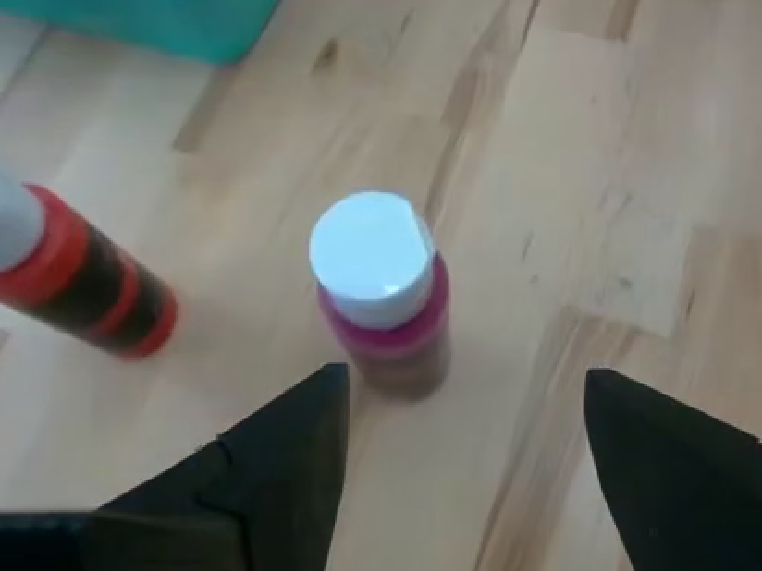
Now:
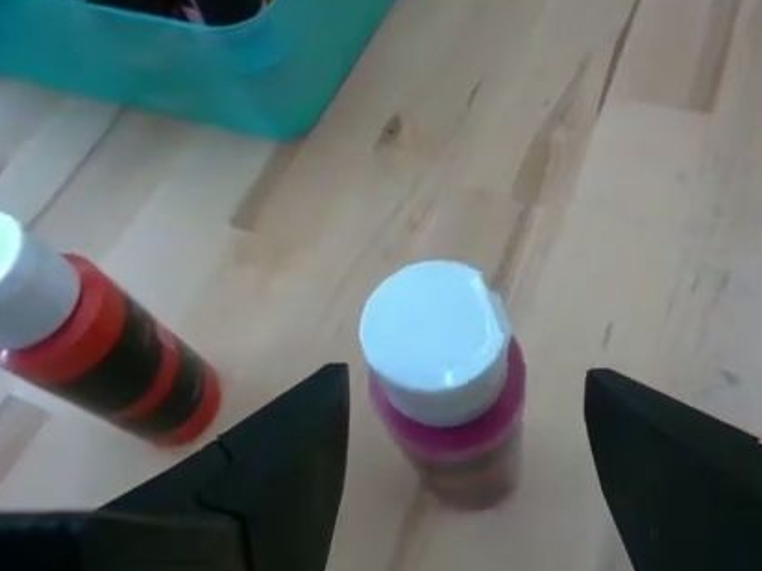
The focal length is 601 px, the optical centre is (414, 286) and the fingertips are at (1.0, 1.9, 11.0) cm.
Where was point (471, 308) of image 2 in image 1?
[404, 235]
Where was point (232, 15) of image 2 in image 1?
out of view
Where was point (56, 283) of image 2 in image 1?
[23, 214]
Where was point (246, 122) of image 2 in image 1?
[182, 46]
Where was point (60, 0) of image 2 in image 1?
out of view
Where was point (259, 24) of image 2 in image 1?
out of view
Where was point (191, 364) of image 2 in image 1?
[149, 284]
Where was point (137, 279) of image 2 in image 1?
[87, 201]
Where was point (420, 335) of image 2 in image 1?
[361, 257]
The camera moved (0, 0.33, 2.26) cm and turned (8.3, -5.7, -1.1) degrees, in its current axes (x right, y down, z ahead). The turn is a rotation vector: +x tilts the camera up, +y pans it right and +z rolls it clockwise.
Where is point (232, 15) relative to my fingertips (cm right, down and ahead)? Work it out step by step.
Match in image 1: out of view, so can't triangulate
Estimated depth ≈ 24.5 cm
Right of the camera ≈ -7.5 cm
Down from the camera ≈ -11.2 cm
Offset = (right, down, depth) - fingertips = (-7.5, -11.2, 24.5) - (1.0, 1.9, 11.0) = (-8.5, -13.1, 13.5) cm
Would closing now pinch that exact spot? no
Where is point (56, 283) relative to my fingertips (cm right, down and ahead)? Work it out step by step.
Match in image 1: (23, 214)
Lens distortion: small
Without the rotation = (23, 214) rotated by (-8.3, 5.7, 1.1) degrees = (106, 297)
Parallax in x = 106 - 56 = 50 px
Pixels from centre = 106 - 414 = -308 px
Depth = (focal length × move right - pixels from centre × move ahead) / parallax = (601 × 0 - (-308) × 2.26) / 50 = (0 - (-696.08)) / 50 = 696.08 / 50 = 13.9 cm
Right of the camera = (x - centre x) × depth / focal length = (56 - 414) × 13.9 / 601 = -8.3 cm
Down from the camera = (y - centre y) × depth / focal length = (283 - 286) × 13.9 / 601 = -0.1 cm
Offset = (right, down, depth) - fingertips = (-8.3, -0.1, 13.9) - (1.0, 1.9, 11.0) = (-9.3, -2.0, 2.9) cm
Would closing now pinch that exact spot? no
